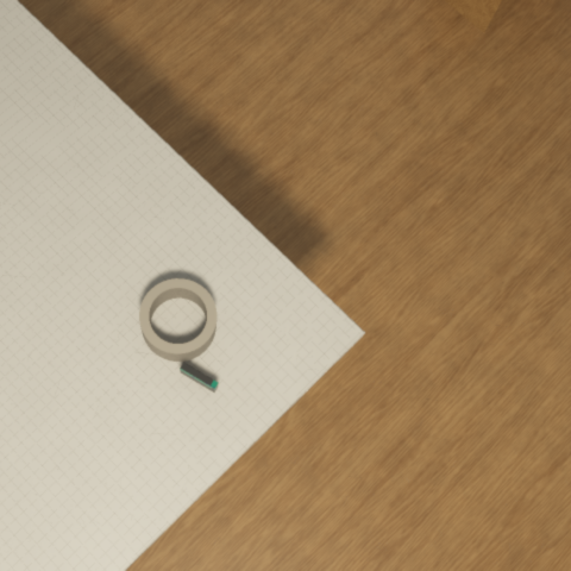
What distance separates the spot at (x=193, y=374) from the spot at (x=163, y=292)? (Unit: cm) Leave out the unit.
11.5

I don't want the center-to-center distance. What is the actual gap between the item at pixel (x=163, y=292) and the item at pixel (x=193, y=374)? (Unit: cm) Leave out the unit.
0.7

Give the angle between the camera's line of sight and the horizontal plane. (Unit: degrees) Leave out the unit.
72

